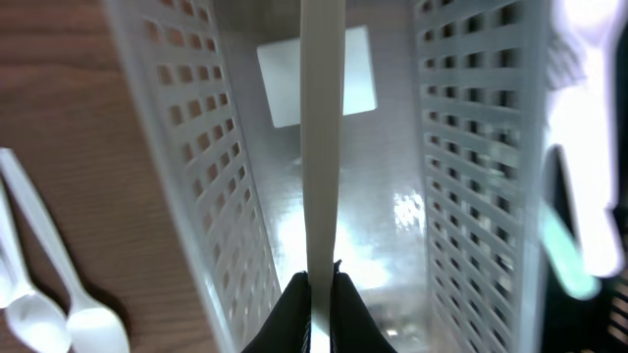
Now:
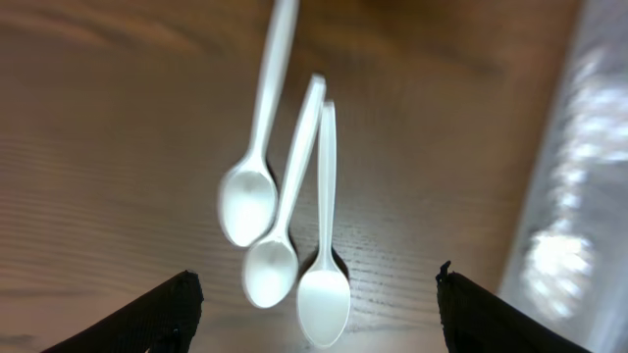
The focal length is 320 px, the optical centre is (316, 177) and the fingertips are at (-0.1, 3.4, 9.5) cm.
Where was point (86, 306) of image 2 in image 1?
out of view
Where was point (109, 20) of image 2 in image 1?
out of view
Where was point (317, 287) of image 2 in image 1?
[81, 328]
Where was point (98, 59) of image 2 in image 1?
out of view
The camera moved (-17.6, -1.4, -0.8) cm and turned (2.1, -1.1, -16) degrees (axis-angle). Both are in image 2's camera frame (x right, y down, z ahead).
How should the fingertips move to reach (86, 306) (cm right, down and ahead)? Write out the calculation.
Match in image 1: out of view, so can't triangulate
Estimated depth ≈ 24.7 cm
Right of the camera ≈ -18.0 cm
Down from the camera ≈ 10.1 cm
From the fingertips = (right, down, depth) - fingertips = (-18.0, 10.1, 24.7) - (-0.1, 3.4, 9.5) = (-17.9, 6.7, 15.2) cm
Between the fingers? no
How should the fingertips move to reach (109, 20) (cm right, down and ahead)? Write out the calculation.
Match in image 1: out of view, so can't triangulate
Estimated depth ≈ 19.0 cm
Right of the camera ≈ -12.5 cm
Down from the camera ≈ -9.5 cm
From the fingertips = (right, down, depth) - fingertips = (-12.5, -9.5, 19.0) - (-0.1, 3.4, 9.5) = (-12.4, -12.9, 9.5) cm
Between the fingers? no
